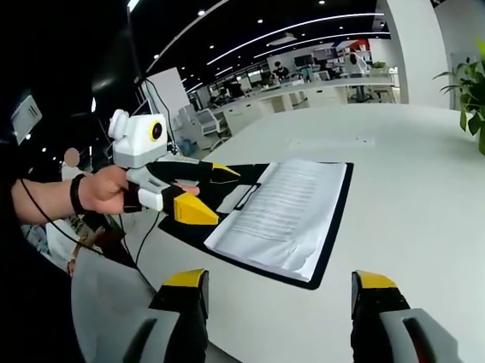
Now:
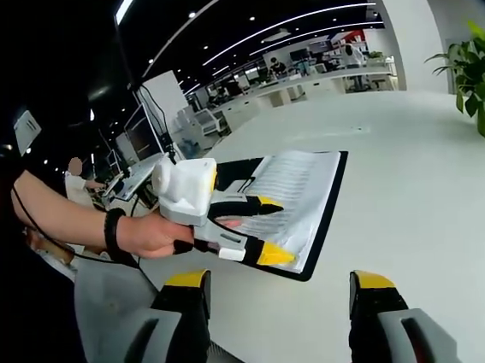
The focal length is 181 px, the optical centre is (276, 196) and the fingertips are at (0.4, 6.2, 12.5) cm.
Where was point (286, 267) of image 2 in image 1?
[293, 275]
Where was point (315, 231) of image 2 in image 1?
[322, 240]
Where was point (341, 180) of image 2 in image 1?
[348, 191]
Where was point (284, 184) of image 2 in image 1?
[291, 192]
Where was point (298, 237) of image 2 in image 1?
[305, 246]
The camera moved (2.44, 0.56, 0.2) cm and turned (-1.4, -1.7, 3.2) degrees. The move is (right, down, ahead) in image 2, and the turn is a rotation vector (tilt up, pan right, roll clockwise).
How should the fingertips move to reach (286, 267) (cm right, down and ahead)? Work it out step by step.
Match in image 1: (293, 275)
Lens distortion: too large to triangulate
Depth ≈ 22.9 cm
Right of the camera ≈ 1.3 cm
Down from the camera ≈ 9.7 cm
From the fingertips = (right, down, depth) - fingertips = (1.3, 9.7, 22.9) - (0.4, 6.2, 12.5) = (0.9, 3.5, 10.4) cm
If I closed now, would that point be between the fingertips? no
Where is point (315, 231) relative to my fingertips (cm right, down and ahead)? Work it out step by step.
Match in image 1: (322, 240)
Lens distortion: too large to triangulate
Depth ≈ 26.0 cm
Right of the camera ≈ 5.7 cm
Down from the camera ≈ 5.2 cm
From the fingertips = (right, down, depth) - fingertips = (5.7, 5.2, 26.0) - (0.4, 6.2, 12.5) = (5.3, -1.0, 13.5) cm
If I closed now, would that point be between the fingertips? no
